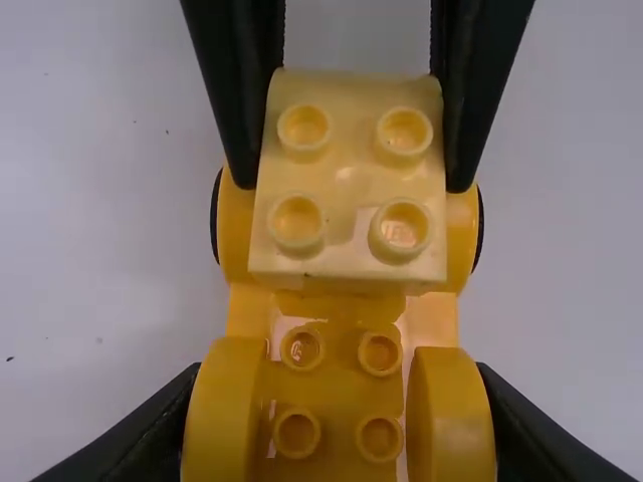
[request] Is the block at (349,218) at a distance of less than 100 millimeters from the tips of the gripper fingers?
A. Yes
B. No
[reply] A
